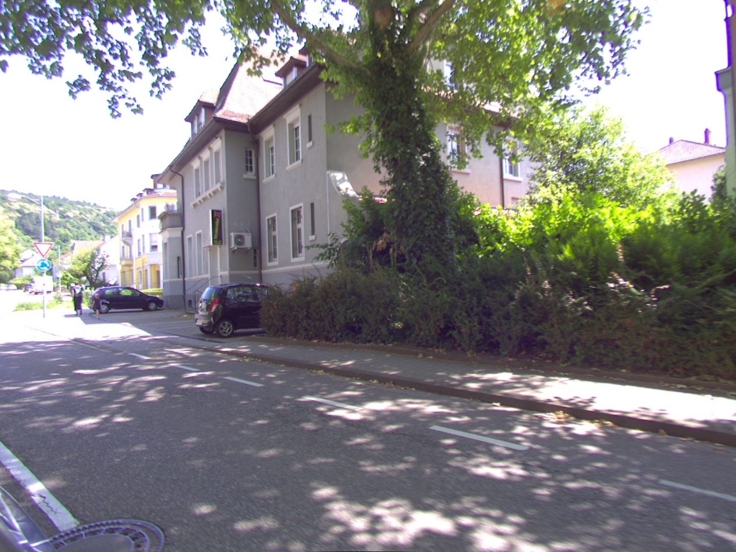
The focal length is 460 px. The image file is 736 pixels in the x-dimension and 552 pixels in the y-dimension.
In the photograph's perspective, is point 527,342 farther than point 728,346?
Yes

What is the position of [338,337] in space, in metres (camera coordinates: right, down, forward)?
(-0.63, 1.27, 9.79)

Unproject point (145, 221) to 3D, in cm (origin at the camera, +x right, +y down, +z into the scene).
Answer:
(-2500, -594, 5151)

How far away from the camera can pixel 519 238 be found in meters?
11.6

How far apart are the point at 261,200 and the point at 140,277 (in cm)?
4316

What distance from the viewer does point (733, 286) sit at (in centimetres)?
665

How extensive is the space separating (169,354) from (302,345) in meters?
3.08

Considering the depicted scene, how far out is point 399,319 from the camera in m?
9.74

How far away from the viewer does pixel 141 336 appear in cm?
1445

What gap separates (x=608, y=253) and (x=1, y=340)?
53.4ft

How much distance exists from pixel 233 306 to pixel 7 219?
6891 cm

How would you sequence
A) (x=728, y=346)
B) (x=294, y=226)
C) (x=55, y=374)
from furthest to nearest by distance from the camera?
(x=294, y=226) > (x=55, y=374) > (x=728, y=346)

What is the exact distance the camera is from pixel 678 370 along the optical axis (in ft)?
19.8

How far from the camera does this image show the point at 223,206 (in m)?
20.9

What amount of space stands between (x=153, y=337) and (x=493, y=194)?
15243 millimetres

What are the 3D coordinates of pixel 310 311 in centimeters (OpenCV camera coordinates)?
(-131, 79, 1044)

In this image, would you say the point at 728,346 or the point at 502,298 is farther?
the point at 502,298

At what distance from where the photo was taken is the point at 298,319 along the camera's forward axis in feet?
35.0

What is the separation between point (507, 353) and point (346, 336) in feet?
11.6

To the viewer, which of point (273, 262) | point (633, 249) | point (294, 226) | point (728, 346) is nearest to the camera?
point (728, 346)

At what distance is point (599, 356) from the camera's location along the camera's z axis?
21.6ft

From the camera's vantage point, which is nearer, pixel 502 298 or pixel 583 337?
pixel 583 337

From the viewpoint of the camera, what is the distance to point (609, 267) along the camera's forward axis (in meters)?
6.97
